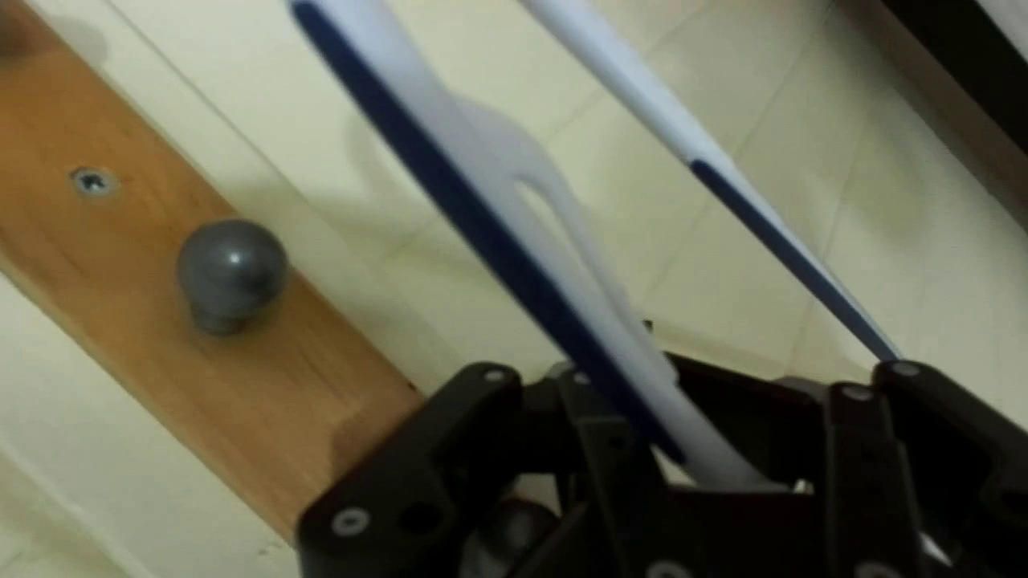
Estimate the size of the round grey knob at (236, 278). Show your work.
Physical size ≈ 2.0 cm
Endpoints: (214, 222), (251, 317)
Size in the image = √((251 - 214)² + (317 - 222)²) = 102 px
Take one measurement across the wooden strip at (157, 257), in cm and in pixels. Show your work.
Physical size ≈ 4.5 cm
Endpoints: (77, 340), (218, 196)
Size in the image = √((218 - 77)² + (340 - 196)²) = 202 px
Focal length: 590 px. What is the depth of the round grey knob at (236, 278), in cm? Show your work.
Depth = focal length × physical size / size in the image = 590 × 2.0 / 102 = 11.6 cm
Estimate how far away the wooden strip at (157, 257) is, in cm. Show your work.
Depth = focal length × physical size / size in the image = 590 × 4.5 / 202 = 13.1 cm
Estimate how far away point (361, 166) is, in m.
0.226
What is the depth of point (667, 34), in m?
0.414
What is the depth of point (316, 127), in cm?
22.3
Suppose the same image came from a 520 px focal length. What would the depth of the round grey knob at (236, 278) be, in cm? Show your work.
Depth = focal length × physical size / size in the image = 520 × 2.0 / 102 = 10.2 cm
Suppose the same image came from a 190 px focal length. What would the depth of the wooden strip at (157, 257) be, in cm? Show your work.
Depth = focal length × physical size / size in the image = 190 × 4.5 / 202 = 4.2 cm
